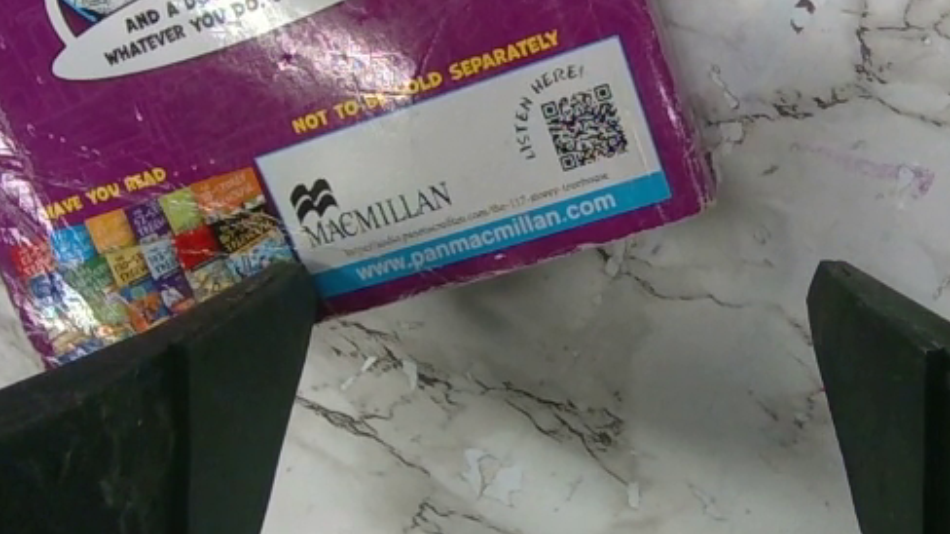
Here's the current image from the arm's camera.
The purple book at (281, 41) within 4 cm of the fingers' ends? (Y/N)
N.
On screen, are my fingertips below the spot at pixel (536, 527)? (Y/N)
N.
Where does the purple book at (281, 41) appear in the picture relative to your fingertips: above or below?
Above.
